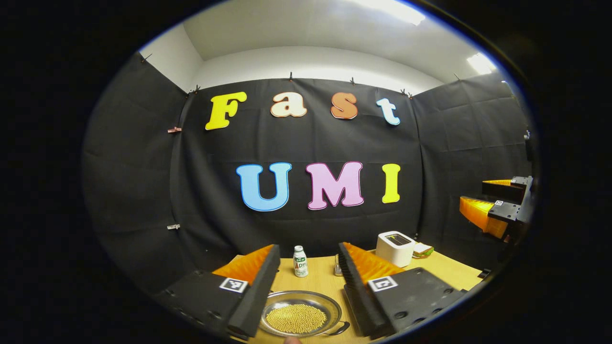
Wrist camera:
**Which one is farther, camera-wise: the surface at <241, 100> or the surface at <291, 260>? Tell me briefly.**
That would be the surface at <241, 100>.

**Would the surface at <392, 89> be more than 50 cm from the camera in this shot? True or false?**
true

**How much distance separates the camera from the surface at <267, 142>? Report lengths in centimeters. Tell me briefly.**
It's 91.7 cm away.

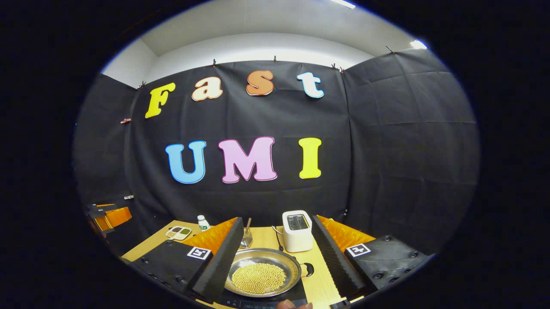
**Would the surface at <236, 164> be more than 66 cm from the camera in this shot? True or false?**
true

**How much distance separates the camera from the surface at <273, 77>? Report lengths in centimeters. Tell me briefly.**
It's 96.3 cm away.

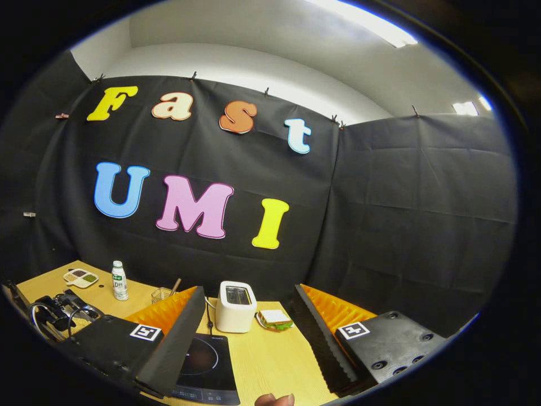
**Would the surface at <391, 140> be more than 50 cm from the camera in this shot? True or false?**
true

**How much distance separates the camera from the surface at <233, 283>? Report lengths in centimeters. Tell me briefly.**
It's 65.9 cm away.

